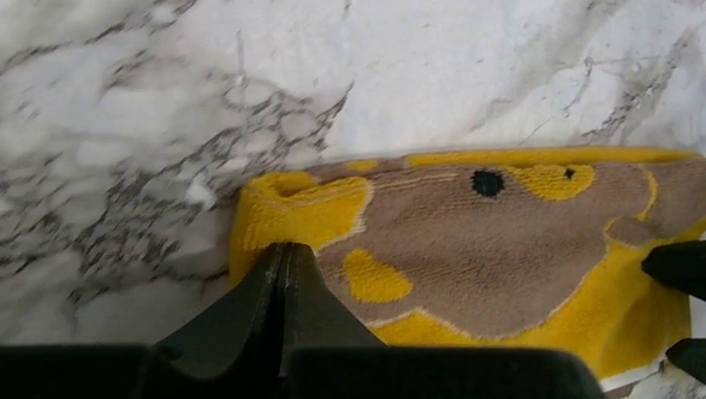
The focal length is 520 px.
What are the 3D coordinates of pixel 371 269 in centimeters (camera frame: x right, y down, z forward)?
(0.5, 2.2, 16.8)

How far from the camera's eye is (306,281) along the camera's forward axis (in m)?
0.110

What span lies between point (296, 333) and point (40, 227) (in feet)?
0.238

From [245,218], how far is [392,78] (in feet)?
0.226

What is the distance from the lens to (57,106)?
0.114 m

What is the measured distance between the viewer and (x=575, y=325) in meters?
0.232

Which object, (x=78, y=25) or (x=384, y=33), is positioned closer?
(x=78, y=25)

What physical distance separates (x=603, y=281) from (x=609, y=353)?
0.115 ft

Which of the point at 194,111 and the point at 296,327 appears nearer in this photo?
the point at 296,327

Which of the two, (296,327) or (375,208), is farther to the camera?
(375,208)

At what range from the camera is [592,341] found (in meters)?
0.241

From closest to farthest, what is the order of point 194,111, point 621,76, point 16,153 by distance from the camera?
point 16,153, point 194,111, point 621,76

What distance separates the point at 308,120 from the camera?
0.155m

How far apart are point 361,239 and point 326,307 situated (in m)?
0.069

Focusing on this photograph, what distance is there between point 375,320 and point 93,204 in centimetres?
9.3

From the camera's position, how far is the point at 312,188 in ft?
0.507

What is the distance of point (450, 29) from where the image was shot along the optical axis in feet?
0.607

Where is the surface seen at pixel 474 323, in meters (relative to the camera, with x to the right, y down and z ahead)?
(0.044, 0.045, 0.194)

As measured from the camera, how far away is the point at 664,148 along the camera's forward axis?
266 mm

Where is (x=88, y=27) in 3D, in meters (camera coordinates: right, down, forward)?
(-0.062, -0.040, 0.115)

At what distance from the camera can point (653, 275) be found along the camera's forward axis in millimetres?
270

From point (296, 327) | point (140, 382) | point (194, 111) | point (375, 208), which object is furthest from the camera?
point (375, 208)

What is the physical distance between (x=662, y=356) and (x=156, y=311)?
10.28 inches
